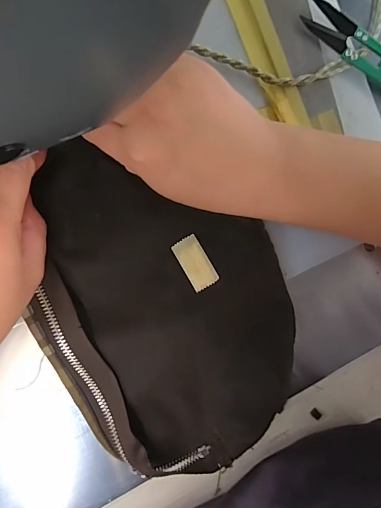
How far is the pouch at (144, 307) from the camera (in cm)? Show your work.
Endpoints: (141, 180), (144, 476)
Physical size: about 20.0 cm
Size in the image = sqrt((144 - 141)^2 + (476 - 180)^2) = 296 px
Focal length: about 370 px
Depth = focal length * physical size / size in the image = 370 * 20.0 / 296 = 25.0 cm
